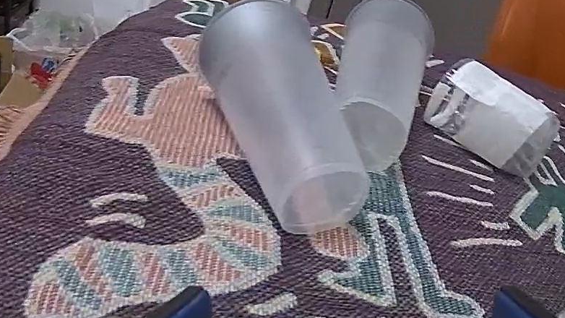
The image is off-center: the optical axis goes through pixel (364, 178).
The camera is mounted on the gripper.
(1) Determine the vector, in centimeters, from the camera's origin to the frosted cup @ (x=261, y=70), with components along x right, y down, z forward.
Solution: (-5.6, -5.8, 32.0)
